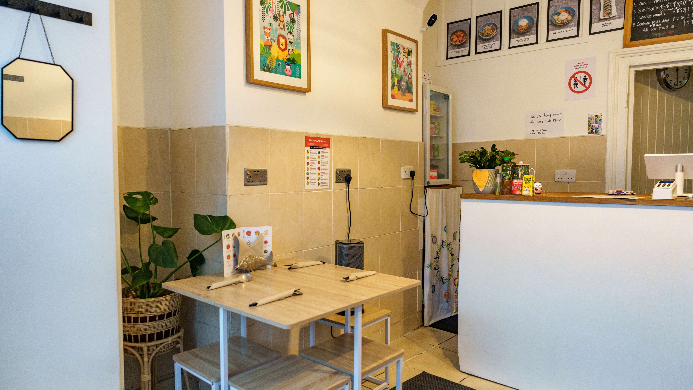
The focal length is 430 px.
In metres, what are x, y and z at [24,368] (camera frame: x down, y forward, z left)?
(0.64, 1.60, 1.19)

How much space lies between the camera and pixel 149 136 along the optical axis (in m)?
2.41

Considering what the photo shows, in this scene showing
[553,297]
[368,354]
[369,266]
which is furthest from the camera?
[369,266]

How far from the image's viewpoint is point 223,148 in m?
2.16

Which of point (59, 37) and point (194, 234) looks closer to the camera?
point (59, 37)

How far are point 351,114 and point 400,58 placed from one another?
2.28 ft

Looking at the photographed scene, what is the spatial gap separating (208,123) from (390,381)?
1.83m

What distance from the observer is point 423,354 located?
302cm

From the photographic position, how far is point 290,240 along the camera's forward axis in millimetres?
2471

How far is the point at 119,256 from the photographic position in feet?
6.05

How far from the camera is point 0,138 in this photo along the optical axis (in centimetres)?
154

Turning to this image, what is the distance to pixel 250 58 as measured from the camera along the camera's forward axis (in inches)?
86.9

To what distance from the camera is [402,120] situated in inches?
129

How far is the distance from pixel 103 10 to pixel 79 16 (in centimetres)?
10

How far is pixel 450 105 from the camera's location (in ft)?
12.8

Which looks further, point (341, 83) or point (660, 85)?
point (660, 85)

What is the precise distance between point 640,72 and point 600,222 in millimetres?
1939

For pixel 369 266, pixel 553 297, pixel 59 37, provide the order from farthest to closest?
1. pixel 369 266
2. pixel 553 297
3. pixel 59 37

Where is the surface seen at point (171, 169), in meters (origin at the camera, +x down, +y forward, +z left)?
(-0.15, 2.51, 1.01)

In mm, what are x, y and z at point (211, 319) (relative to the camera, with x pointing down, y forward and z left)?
(649, 2264, 701)

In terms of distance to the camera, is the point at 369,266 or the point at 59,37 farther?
the point at 369,266

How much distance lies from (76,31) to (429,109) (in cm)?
256

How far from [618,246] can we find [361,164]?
60.5 inches
